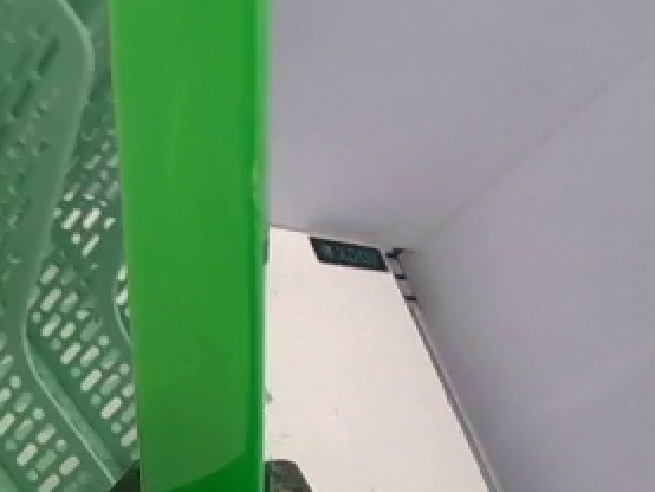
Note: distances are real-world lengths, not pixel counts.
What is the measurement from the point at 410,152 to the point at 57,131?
0.517 m

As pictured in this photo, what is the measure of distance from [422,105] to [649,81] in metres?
0.228

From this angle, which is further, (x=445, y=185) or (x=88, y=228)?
(x=445, y=185)

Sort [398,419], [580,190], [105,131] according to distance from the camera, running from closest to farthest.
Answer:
[105,131], [398,419], [580,190]

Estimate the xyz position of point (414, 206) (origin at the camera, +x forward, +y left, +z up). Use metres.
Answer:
(1.035, -0.093, 0.040)

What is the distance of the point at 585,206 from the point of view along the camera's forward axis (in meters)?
0.969

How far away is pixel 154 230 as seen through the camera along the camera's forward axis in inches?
3.16

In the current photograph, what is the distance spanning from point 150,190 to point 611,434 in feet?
2.968

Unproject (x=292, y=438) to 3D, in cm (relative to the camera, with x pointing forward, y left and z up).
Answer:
(78.0, 3.0, -16.4)

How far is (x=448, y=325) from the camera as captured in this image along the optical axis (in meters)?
1.066

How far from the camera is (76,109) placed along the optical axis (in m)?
0.466

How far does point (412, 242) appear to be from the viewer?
110.0 centimetres

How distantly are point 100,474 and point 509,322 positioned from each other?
57.6 centimetres

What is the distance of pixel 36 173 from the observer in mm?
492

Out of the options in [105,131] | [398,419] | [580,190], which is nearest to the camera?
[105,131]

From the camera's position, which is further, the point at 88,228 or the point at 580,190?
the point at 580,190

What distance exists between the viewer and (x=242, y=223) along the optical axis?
0.262ft

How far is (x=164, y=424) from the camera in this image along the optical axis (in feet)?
0.288

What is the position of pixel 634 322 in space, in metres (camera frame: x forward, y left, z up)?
(0.916, -0.295, -0.076)

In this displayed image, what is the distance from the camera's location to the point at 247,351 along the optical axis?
8.4 centimetres

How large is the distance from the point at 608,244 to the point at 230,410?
0.904m

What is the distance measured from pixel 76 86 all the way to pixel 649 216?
630 mm
